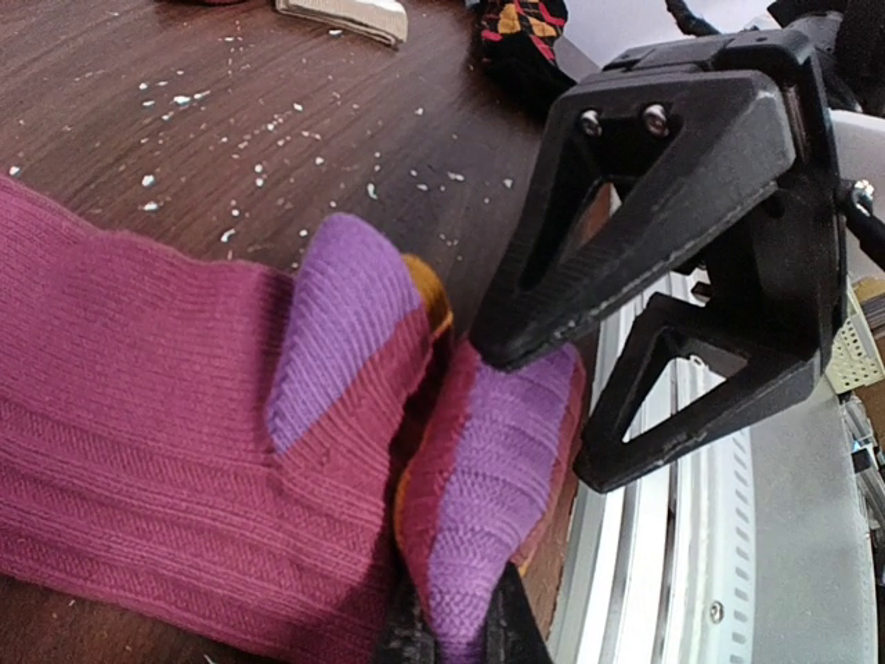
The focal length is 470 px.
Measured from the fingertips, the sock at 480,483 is 2.7 centimeters away.
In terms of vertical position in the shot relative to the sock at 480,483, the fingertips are further down.
